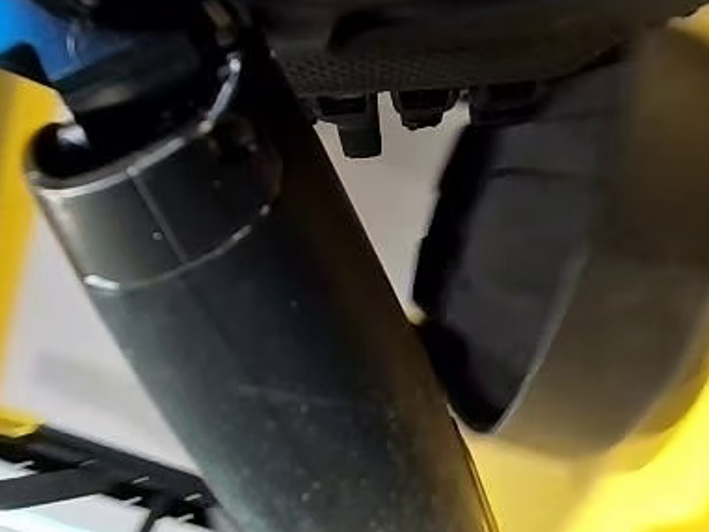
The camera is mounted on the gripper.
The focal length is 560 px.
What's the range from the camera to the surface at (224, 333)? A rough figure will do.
About 6 centimeters

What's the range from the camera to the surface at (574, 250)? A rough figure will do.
About 12 centimeters

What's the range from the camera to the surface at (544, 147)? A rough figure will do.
About 14 centimeters

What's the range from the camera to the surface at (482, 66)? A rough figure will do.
About 7 centimeters

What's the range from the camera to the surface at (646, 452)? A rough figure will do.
About 15 centimeters

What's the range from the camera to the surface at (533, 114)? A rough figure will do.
About 12 centimeters

